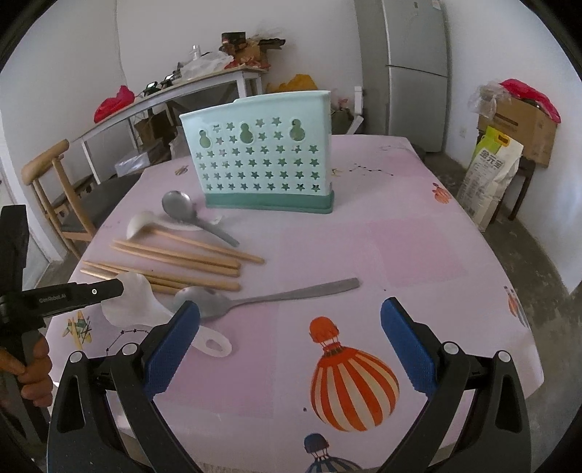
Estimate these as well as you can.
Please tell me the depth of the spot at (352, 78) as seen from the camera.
The camera is 1.70 meters from the spot at (352, 78).
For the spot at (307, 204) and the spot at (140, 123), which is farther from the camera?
The spot at (140, 123), it's more distant.
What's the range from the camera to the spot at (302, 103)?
Looks like 0.22 meters.
